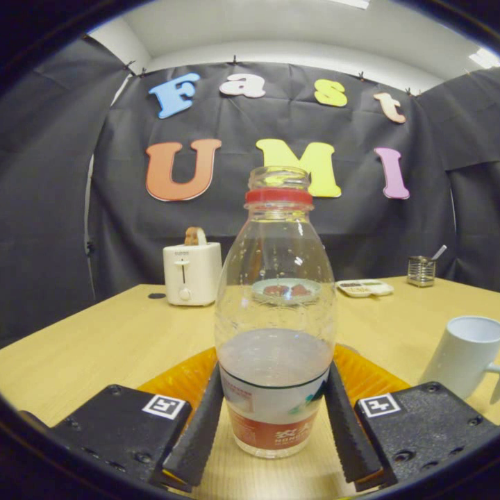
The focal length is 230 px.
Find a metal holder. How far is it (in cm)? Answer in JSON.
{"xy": [421, 264], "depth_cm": 64.3}
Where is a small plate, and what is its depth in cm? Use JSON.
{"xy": [280, 290], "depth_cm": 9.2}
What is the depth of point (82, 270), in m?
0.642
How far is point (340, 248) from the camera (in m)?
0.850
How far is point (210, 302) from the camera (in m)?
0.529
